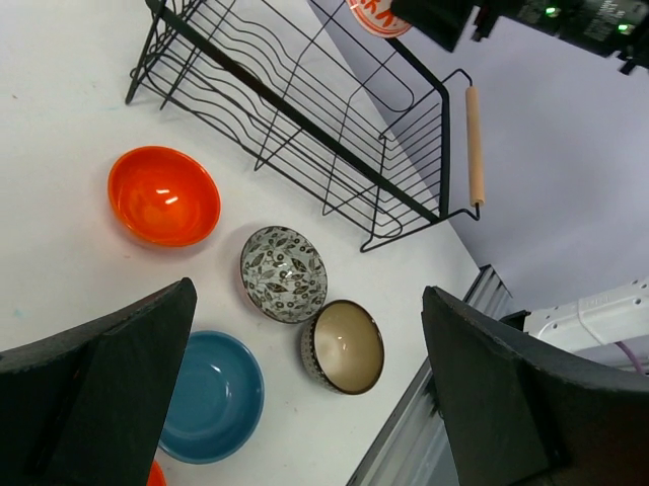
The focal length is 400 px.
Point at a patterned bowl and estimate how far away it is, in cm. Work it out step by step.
Location: (282, 267)
Endpoints: (261, 229), (306, 319)
Size in pixels = sqrt((306 - 261)^2 + (319 - 229)^2) = 101 px
Actual size: about 11.7 cm
Depth = focal length * actual size / size in pixels = 400 * 11.7 / 101 = 46.3 cm
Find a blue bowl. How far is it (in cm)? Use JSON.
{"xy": [217, 400], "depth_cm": 40.3}
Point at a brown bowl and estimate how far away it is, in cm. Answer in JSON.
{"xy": [343, 353], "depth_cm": 51.6}
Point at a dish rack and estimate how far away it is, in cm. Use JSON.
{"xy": [390, 186], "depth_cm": 48.6}
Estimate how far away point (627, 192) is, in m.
0.677
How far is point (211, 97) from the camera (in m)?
0.551
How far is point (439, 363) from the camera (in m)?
0.126
